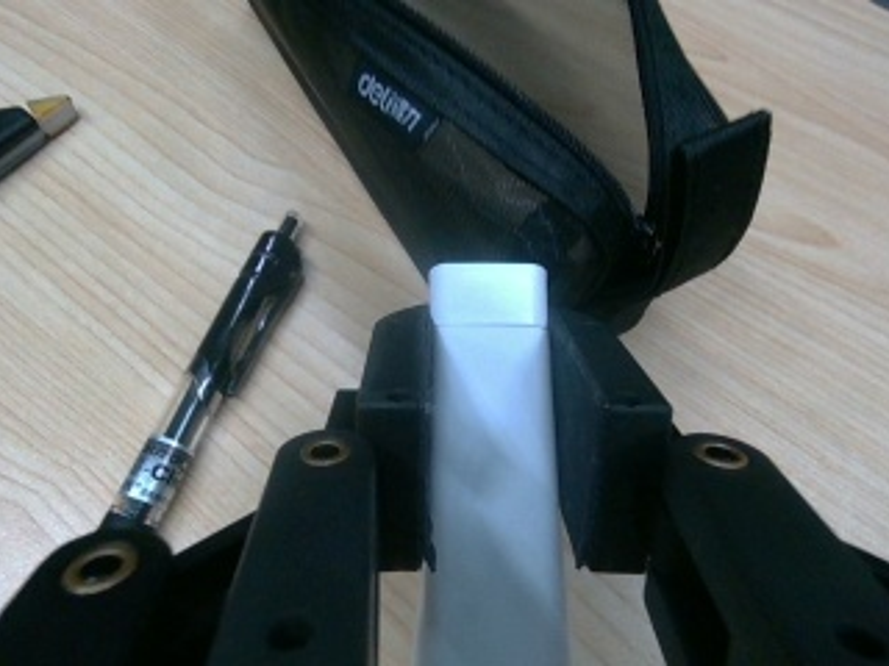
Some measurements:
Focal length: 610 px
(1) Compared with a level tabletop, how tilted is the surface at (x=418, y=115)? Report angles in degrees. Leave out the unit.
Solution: 61
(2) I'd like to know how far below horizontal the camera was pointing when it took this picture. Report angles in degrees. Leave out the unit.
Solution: 61
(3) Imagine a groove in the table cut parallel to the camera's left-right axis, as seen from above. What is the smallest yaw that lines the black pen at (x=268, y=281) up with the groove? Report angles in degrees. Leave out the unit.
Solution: 73
